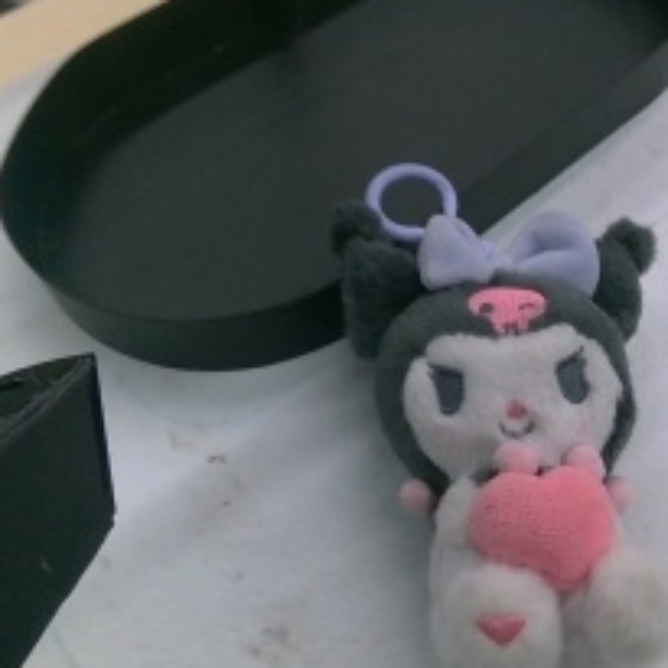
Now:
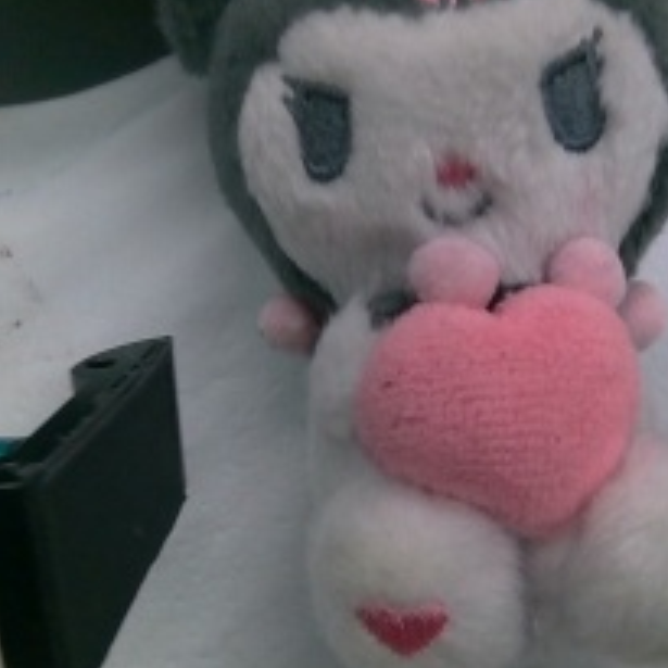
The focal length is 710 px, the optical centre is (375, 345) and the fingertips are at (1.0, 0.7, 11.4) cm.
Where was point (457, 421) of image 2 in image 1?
[525, 523]
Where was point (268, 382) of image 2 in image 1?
[388, 546]
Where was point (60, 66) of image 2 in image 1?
[265, 351]
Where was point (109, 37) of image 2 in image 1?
[298, 336]
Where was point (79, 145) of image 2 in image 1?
[269, 396]
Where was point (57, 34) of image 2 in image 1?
[271, 334]
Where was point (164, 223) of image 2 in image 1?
[320, 444]
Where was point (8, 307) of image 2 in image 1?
[221, 492]
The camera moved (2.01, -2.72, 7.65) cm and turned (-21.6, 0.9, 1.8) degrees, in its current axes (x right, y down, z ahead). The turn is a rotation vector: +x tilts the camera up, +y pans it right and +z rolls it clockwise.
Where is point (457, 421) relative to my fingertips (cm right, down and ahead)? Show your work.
Match in image 1: (525, 523)
Lens distortion: small
With the camera's turn undone = (525, 523) rotated by (21.6, -0.9, -1.8) degrees = (512, 247)
Parallax in y = 247 − 421 = -174 px
Pixels from centre = 247 − 345 = -98 px
Depth = (focal length × move down − pixels from centre × move ahead) / parallax = (710 × (-2.72) − (-98) × 7.65) / (-174) = (-1931.2 − (-749.7)) / (-174) = -1181.5 / (-174) = 6.8 cm
Right of the camera = (x − centre x) × depth / focal length = (457 − 375) × 6.8 / 710 = 0.8 cm
Down from the camera = (y − centre y) × depth / focal length = (421 − 345) × 6.8 / 710 = 0.7 cm
Offset = (right, down, depth) − fingertips = (0.8, 0.7, 6.8) − (1.0, 0.7, 11.4) = (-0.2, 0.0, -4.6) cm
Would closing now pinch that exact spot? maybe
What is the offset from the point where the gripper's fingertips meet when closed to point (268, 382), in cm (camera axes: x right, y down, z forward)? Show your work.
Match in image 1: (388, 546)
Lens distortion: small
With the camera's turn undone = (388, 546) rotated by (21.6, -0.9, -1.8) degrees = (378, 273)
Parallax in x = 378 − 268 = 110 px
Pixels from centre = 378 − 375 = 3 px
Depth = (focal length × move right − pixels from centre × move ahead) / parallax = (710 × 2.01 − 3 × 7.65) / 110 = (1427.1 − 22.95) / 110 = 1404.15 / 110 = 12.8 cm
Right of the camera = (x − centre x) × depth / focal length = (268 − 375) × 12.8 / 710 = -1.9 cm
Down from the camera = (y − centre y) × depth / focal length = (382 − 345) × 12.8 / 710 = 0.7 cm
Offset = (right, down, depth) − fingertips = (-1.9, 0.7, 12.8) − (1.0, 0.7, 11.4) = (-2.9, 0.0, 1.4) cm
Would closing now pinch that exact spot? maybe
